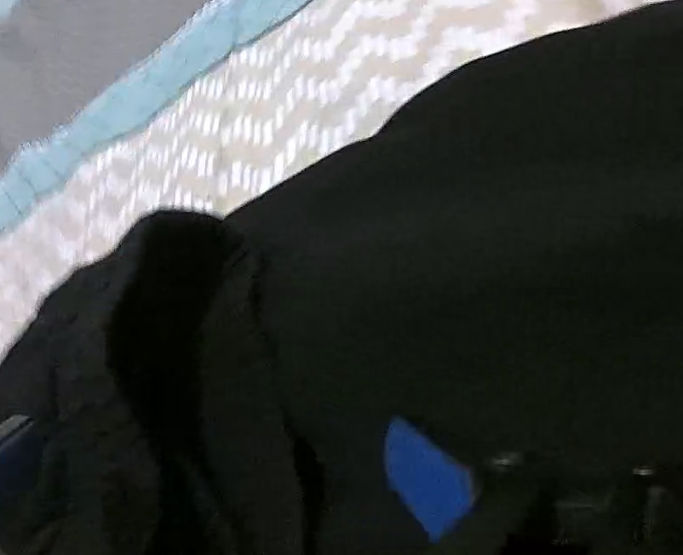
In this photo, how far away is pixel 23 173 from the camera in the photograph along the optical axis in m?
0.56

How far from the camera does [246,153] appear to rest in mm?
331

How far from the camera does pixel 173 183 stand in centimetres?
36.7

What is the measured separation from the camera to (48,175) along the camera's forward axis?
515mm

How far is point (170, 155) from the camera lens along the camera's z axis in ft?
1.26

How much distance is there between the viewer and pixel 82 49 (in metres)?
0.57

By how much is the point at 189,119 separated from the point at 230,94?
0.04m

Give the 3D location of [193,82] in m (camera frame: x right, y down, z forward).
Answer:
(-0.098, -0.135, 0.422)

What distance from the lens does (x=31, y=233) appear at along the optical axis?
0.48 m

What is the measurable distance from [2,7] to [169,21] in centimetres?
32.7

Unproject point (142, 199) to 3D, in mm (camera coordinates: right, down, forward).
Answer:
(-120, -48, 381)

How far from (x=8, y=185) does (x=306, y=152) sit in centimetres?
40.5

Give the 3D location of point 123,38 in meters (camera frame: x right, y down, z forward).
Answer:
(-0.189, -0.219, 0.535)

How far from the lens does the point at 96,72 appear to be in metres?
0.55

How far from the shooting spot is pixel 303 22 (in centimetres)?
35.9
